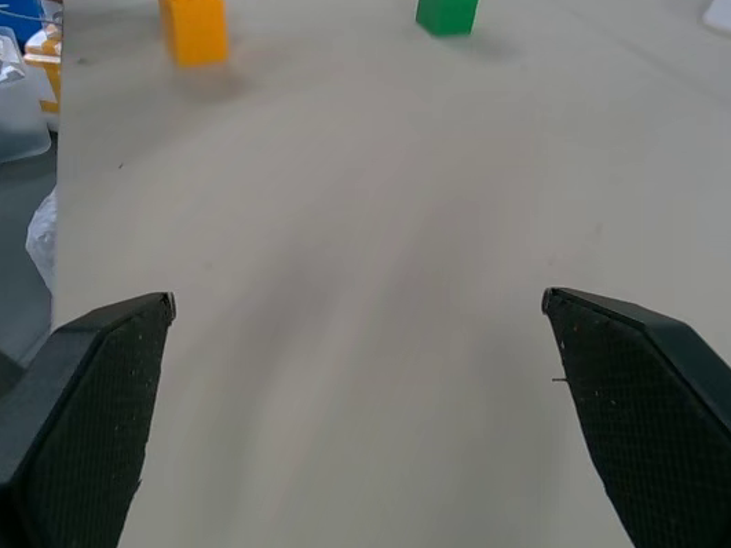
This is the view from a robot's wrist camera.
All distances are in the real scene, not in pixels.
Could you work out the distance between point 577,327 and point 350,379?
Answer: 0.094 metres
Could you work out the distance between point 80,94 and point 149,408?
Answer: 0.266 metres
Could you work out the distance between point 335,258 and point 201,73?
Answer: 0.177 metres
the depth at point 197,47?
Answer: 0.316 metres
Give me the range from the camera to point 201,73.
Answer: 0.319 metres
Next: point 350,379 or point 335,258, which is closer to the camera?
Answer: Point 350,379
